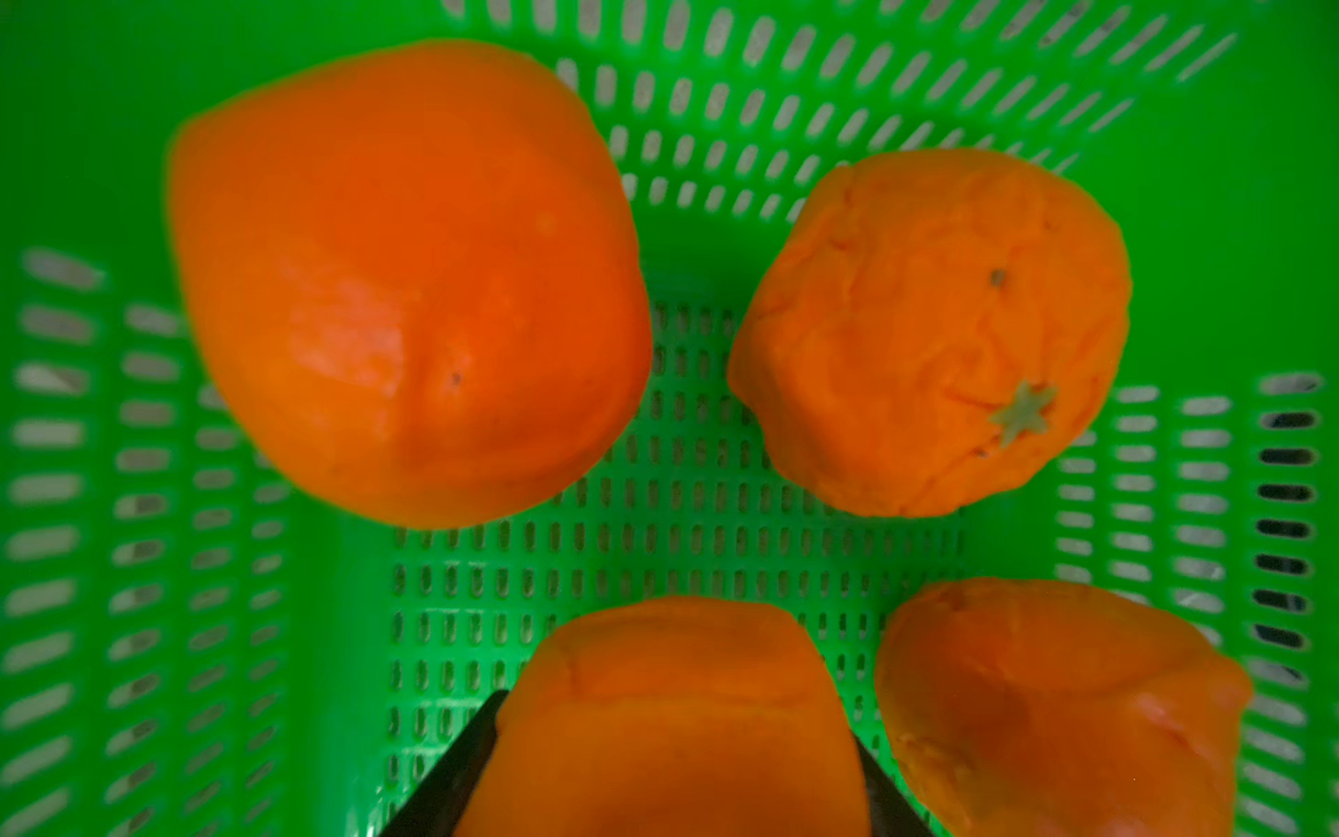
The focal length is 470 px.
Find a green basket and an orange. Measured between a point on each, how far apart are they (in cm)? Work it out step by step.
Green basket: pixel (253, 652), depth ≈ 10.1 cm
Orange: pixel (402, 216), depth ≈ 5.8 cm
Gap in the image plane ≈ 8.7 cm
Depth gap = 10.1 - 5.8 = 4.3 cm
Straight-line distance = √(gap in the image plane² + depth gap²) = √(8.7² + 4.3²) = 9.7 cm
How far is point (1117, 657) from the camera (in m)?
0.089
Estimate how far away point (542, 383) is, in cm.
7.1
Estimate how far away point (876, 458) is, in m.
0.083
